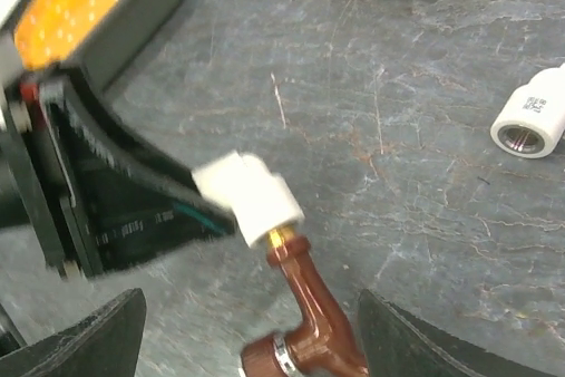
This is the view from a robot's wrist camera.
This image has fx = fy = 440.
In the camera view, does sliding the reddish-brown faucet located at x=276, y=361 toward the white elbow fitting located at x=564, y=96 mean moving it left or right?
right
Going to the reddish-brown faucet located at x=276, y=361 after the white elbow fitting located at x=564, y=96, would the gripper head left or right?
left
